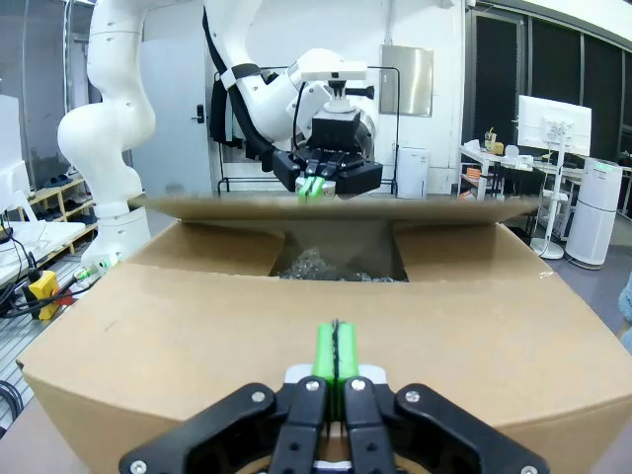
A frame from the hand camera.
Input: Estimate the distance from the camera to the spot at pixel x=479, y=121. Report lengths in m.
Output: about 3.10 metres
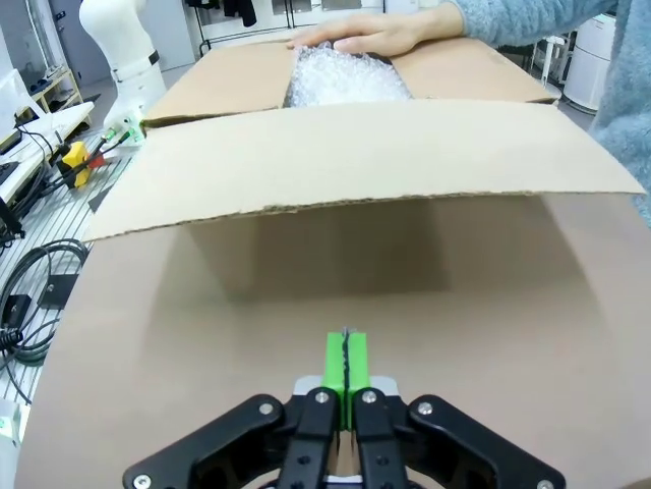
Input: Estimate the distance from the camera to the spot at pixel x=55, y=200. Report lengths in m.
Output: about 0.74 metres
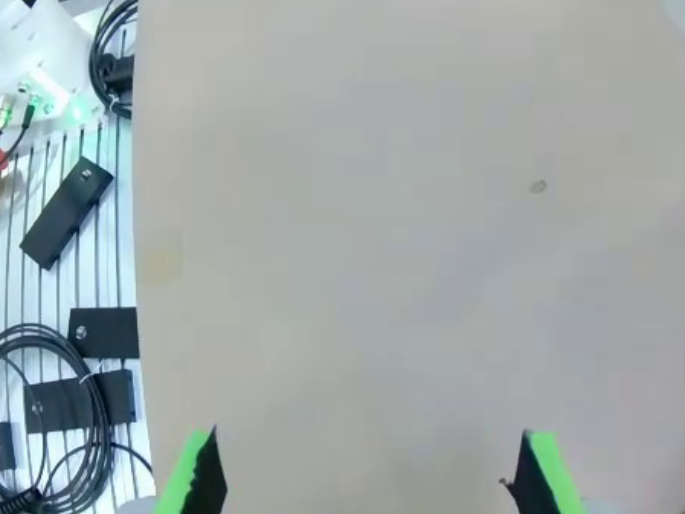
Input: Estimate the distance from the camera to the spot at pixel x=562, y=171. Report lengths in m.
Output: about 0.42 metres
